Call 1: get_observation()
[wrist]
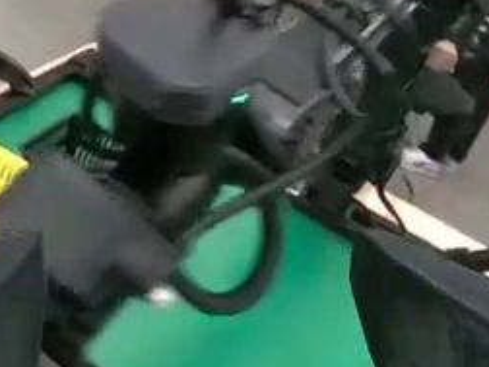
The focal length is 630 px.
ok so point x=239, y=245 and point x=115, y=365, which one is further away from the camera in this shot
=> point x=239, y=245
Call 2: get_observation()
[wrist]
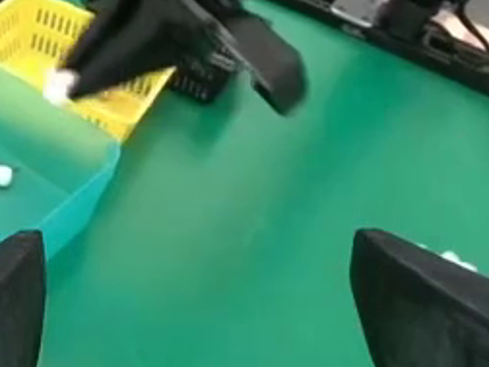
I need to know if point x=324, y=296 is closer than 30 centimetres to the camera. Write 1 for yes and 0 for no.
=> 0
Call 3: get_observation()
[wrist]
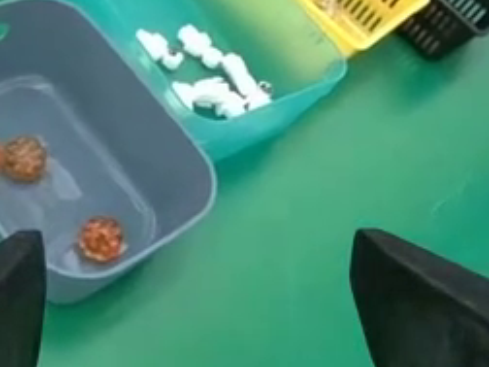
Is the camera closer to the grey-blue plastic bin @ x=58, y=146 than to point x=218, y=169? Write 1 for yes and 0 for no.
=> 1
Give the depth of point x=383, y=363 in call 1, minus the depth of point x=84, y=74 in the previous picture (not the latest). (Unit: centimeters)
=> -24.9
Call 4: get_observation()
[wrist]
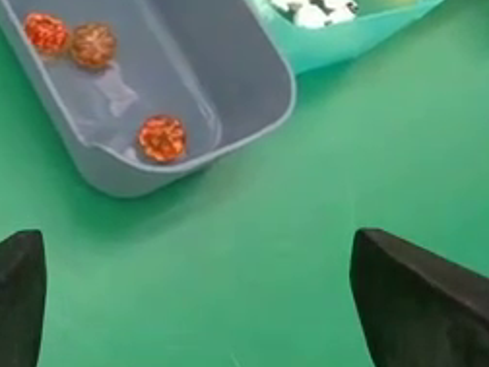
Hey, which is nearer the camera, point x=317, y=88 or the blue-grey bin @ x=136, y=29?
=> blue-grey bin @ x=136, y=29
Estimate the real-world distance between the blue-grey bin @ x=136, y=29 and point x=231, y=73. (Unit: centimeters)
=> 6.1
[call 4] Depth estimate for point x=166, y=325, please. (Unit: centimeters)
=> 29.4
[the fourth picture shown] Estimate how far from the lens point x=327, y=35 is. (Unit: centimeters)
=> 33.5
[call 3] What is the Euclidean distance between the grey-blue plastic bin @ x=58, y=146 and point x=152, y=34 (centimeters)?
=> 12.6
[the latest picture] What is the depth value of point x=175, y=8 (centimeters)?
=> 33.5
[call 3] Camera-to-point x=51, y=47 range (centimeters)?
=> 34.8
